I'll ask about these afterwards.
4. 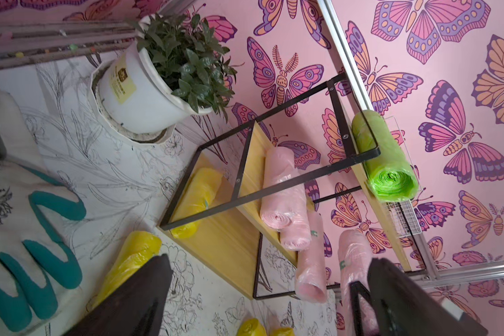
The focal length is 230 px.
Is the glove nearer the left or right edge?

Left

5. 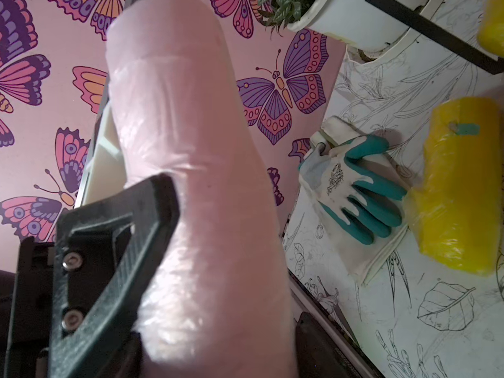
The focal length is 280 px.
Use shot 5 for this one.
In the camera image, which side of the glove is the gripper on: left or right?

Left

